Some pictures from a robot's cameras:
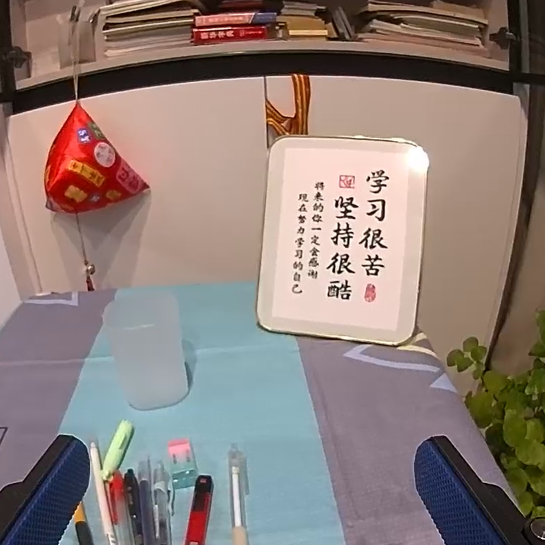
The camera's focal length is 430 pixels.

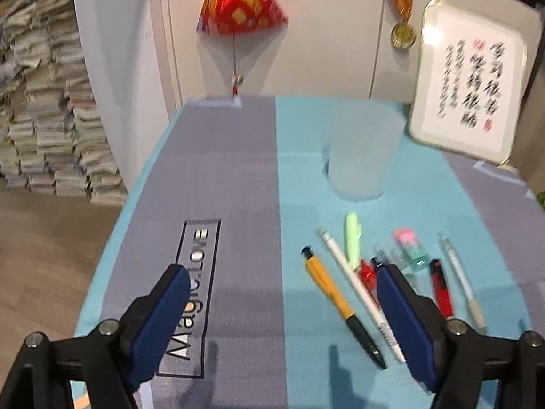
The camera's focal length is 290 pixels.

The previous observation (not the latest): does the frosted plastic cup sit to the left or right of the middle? Left
